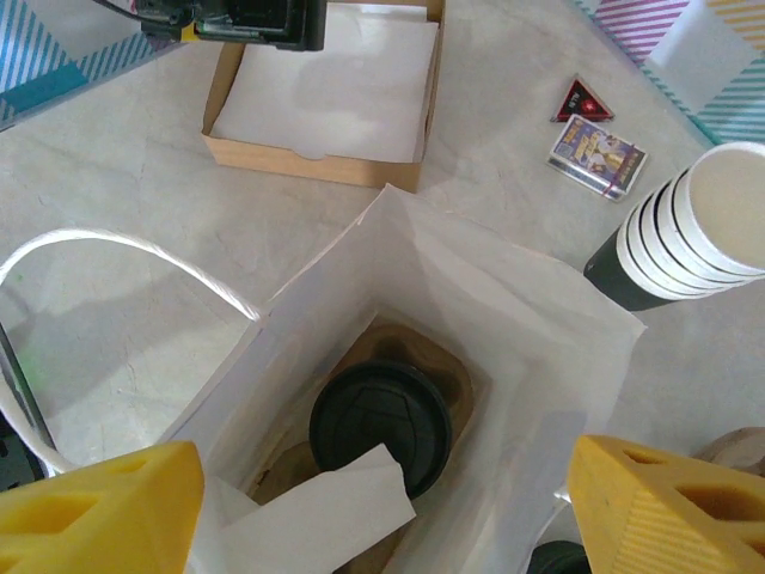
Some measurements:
1. right of the claw: the white paper bag located at (526, 346)?
Yes
2. quick check: the white paper slip located at (323, 508) left or right of the tool tip
Answer in a sentence.
To reach the white paper slip located at (323, 508), the hand has to go left.
3. how much further forward from the gripper tips to the takeout coffee located at (381, 426)
Roughly is fine. Answer in a sentence.
The gripper's remaining advance to be level with the takeout coffee located at (381, 426) is 15 cm.
4. Seen from my wrist camera, is the white paper slip located at (323, 508) above or below my line, and how far? Roughly is fine. Answer in a sentence.
In the end effector frame, the vertical misalignment between the approach axis and the white paper slip located at (323, 508) is 13 cm down.
5. How far does the hand need to go straight ahead to be even with the white paper slip located at (323, 508)? Roughly is fine. Answer in a sentence.
Along the tool axis, the white paper slip located at (323, 508) sits beyond the tool tip by 10 cm.
